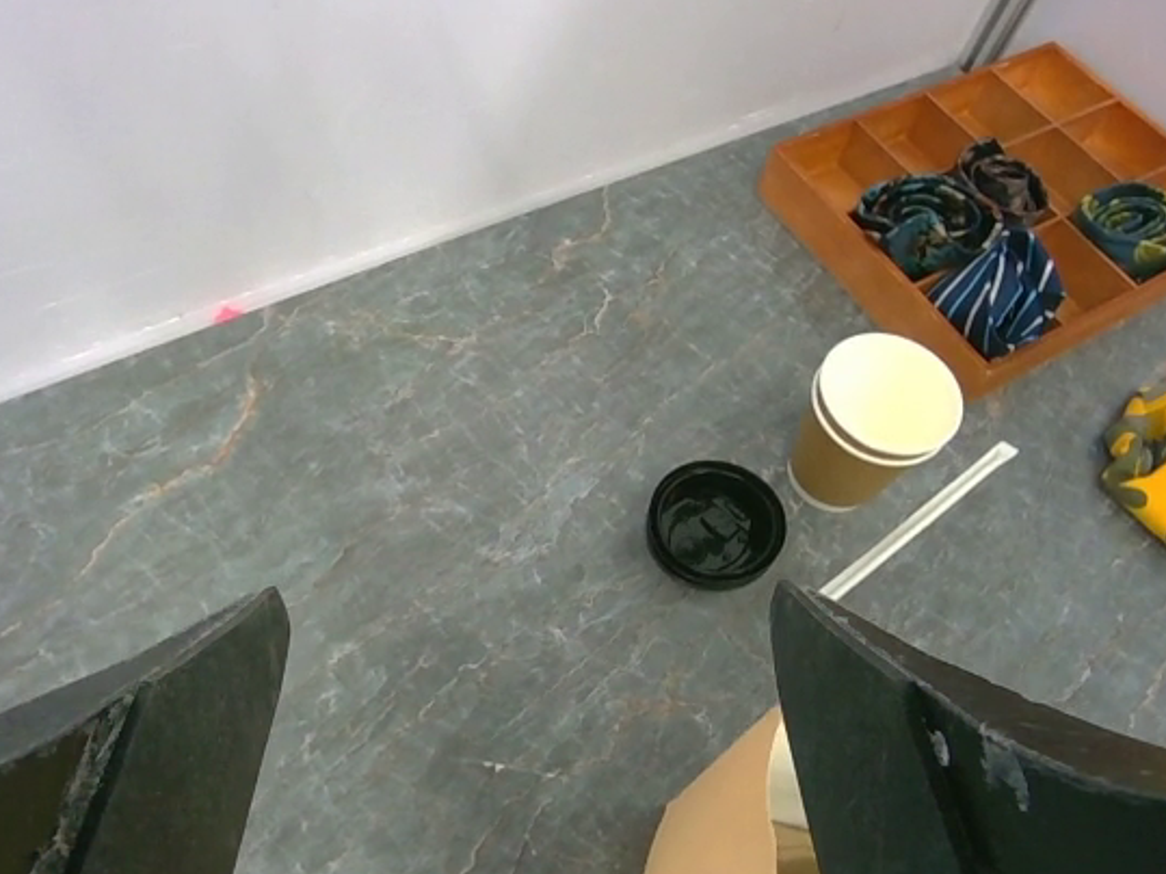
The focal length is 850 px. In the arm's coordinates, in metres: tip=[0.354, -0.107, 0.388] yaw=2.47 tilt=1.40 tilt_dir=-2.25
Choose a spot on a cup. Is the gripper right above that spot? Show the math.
Cup: at (885, 403)
Going straight down, the gripper lands at: (502, 868)
Offset right in the image ≈ 0.227 m
Offset up in the image ≈ 0.251 m
Image right, in the arm's axes = (cos(yaw), sin(yaw)) = (cos(2.47), sin(2.47)) = (-0.783, 0.622)
Image up, in the arm's axes = (-sin(yaw), cos(yaw)) = (-0.622, -0.783)
Move = offset right × image right + offset up × image up = 0.227 × (-0.783, 0.622) + 0.251 × (-0.622, -0.783) = (-0.334, -0.055) m
Goal = tip + move = (0.354, -0.107) + (-0.334, -0.055) = (0.020, -0.162) m
Length of the move = √((-0.334)² + (-0.055)²) = 0.338 m
Lined up (within 0.02 m)? 0.338 ≥ 0.02, so no
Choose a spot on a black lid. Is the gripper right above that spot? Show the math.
Black lid: at (719, 526)
Going straight down, the gripper lands at: (502, 868)
Offset right in the image ≈ 0.141 m
Offset up in the image ≈ 0.212 m
Image right, in the arm's axes = (cos(yaw), sin(yaw)) = (cos(2.47), sin(2.47)) = (-0.783, 0.622)
Image up, in the arm's axes = (-sin(yaw), cos(yaw)) = (-0.622, -0.783)
Move = offset right × image right + offset up × image up = 0.141 × (-0.783, 0.622) + 0.212 × (-0.622, -0.783) = (-0.242, -0.078) m
Goal = tip + move = (0.354, -0.107) + (-0.242, -0.078) = (0.112, -0.185) m
Length of the move = √((-0.242)² + (-0.078)²) = 0.254 m
Lined up (within 0.02 m)? 0.254 ≥ 0.02, so no
